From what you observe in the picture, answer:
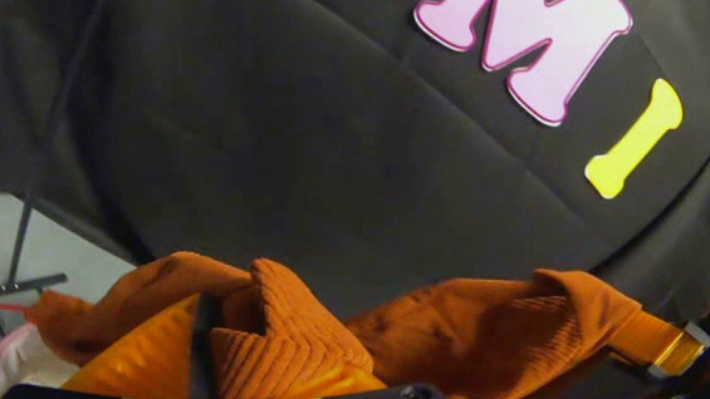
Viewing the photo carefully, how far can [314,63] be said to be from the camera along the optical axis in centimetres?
61.1

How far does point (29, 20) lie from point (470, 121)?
888 mm

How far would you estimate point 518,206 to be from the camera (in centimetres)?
77.6

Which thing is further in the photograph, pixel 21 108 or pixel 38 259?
pixel 38 259

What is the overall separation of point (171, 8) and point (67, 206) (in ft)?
2.153

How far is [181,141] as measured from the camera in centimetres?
69.9

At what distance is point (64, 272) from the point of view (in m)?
0.775

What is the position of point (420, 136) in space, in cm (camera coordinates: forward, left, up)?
(68.9, -11.6, 11.8)

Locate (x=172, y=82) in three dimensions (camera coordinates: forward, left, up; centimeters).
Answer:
(62.6, 31.8, 23.3)

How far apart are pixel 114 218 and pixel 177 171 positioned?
26.5cm

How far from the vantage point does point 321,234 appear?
810mm

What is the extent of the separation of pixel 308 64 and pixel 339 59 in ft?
0.173

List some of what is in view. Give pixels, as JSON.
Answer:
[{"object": "orange ribbed garment", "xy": [298, 350]}]

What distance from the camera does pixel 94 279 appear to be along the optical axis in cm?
83.2

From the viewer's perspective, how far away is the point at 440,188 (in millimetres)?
745

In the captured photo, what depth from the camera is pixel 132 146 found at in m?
0.711
